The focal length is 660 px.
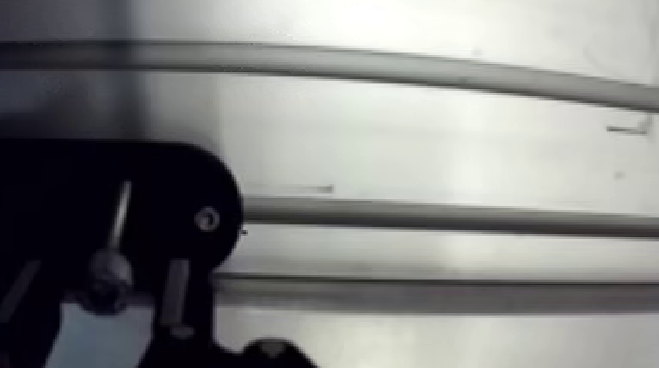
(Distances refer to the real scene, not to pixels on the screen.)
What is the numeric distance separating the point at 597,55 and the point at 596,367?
0.123 meters

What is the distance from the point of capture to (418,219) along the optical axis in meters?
0.229

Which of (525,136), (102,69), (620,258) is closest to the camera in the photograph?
(102,69)

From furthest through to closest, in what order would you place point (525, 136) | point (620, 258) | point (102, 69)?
point (620, 258) → point (525, 136) → point (102, 69)

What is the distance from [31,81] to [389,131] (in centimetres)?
11.7

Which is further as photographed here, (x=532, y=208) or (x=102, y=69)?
(x=532, y=208)

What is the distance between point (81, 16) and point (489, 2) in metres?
0.130

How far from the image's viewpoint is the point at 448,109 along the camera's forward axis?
8.51 inches

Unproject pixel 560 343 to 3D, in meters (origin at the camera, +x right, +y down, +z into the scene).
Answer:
(0.091, 0.060, 0.240)

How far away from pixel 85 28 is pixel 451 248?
145 mm

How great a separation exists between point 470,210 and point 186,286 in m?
0.113

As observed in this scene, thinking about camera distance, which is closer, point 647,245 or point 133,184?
point 133,184

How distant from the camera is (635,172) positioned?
23.3cm

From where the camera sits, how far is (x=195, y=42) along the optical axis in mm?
200

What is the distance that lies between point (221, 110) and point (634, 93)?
15.0 centimetres

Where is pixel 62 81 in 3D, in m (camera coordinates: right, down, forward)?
(-0.084, -0.033, 0.196)

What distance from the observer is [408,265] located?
23.3cm

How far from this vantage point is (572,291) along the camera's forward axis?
0.799 feet

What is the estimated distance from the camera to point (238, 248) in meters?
0.222

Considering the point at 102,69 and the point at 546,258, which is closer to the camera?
the point at 102,69

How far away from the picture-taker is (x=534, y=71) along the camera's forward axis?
0.716 ft

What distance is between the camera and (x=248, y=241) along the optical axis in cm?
22.2

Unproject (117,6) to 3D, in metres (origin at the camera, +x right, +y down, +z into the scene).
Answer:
(-0.064, -0.056, 0.191)
